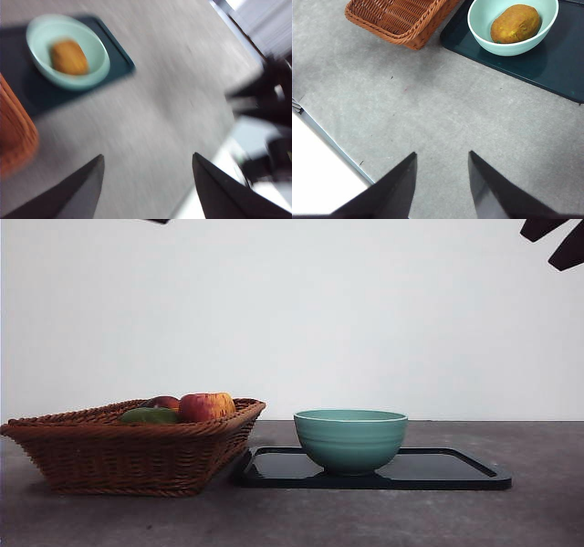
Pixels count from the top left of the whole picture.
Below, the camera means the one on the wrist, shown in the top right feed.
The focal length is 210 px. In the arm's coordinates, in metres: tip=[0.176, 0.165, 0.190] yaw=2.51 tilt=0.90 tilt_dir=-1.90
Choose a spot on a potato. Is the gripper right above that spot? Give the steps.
Potato: at (515, 23)
Spot straight below the gripper: (486, 188)
Gap right in the picture ≈ 0.067 m
Gap up in the picture ≈ 0.208 m
Picture right, in the arm's axes = (cos(yaw), sin(yaw)) = (cos(2.51), sin(2.51)) = (-0.807, 0.590)
Picture up, in the arm's axes = (-sin(yaw), cos(yaw)) = (-0.590, -0.807)
Move = gap right × picture right + gap up × picture up = 0.067 × (-0.807, 0.590) + 0.208 × (-0.590, -0.807) = (-0.177, -0.128) m
New position = tip + move = (0.176, 0.165) + (-0.177, -0.128) = (-0.001, 0.037) m
Length of the move = √((-0.177)² + (-0.128)²) = 0.218 m
Lined up (within 0.02 m)? 0.218 ≥ 0.02, so no
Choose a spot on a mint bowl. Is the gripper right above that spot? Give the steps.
Mint bowl: at (510, 47)
Spot straight below the gripper: (486, 188)
Gap right in the picture ≈ 0.055 m
Gap up in the picture ≈ 0.165 m
Picture right, in the arm's axes = (cos(yaw), sin(yaw)) = (cos(2.51), sin(2.51)) = (-0.807, 0.590)
Picture up, in the arm's axes = (-sin(yaw), cos(yaw)) = (-0.590, -0.807)
Move = gap right × picture right + gap up × picture up = 0.055 × (-0.807, 0.590) + 0.165 × (-0.590, -0.807) = (-0.142, -0.101) m
New position = tip + move = (0.176, 0.165) + (-0.142, -0.101) = (0.034, 0.064) m
Length of the move = √((-0.142)² + (-0.101)²) = 0.174 m
Lined up (within 0.02 m)? 0.174 ≥ 0.02, so no
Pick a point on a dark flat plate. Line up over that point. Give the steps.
Dark flat plate: at (547, 68)
Spot straight below the gripper: (486, 188)
Gap right in the picture ≈ 0.103 m
Gap up in the picture ≈ 0.159 m
Picture right, in the arm's axes = (cos(yaw), sin(yaw)) = (cos(2.51), sin(2.51)) = (-0.807, 0.590)
Picture up, in the arm's axes = (-sin(yaw), cos(yaw)) = (-0.590, -0.807)
Move = gap right × picture right + gap up × picture up = 0.103 × (-0.807, 0.590) + 0.159 × (-0.590, -0.807) = (-0.177, -0.068) m
New position = tip + move = (0.176, 0.165) + (-0.177, -0.068) = (-0.001, 0.097) m
Length of the move = √((-0.177)² + (-0.068)²) = 0.190 m
Lined up already (within 0.02 m)? 0.190 ≥ 0.02, so no
